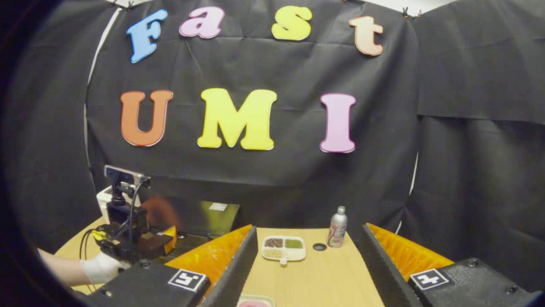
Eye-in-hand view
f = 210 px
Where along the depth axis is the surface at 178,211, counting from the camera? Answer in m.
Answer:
0.601
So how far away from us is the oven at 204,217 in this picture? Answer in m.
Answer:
0.576
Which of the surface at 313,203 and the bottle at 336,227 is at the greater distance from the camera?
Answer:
surface at 313,203
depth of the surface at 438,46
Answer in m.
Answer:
0.646
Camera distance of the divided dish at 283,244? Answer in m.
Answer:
0.707
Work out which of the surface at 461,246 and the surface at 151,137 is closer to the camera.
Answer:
surface at 461,246
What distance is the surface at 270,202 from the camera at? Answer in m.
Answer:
0.921
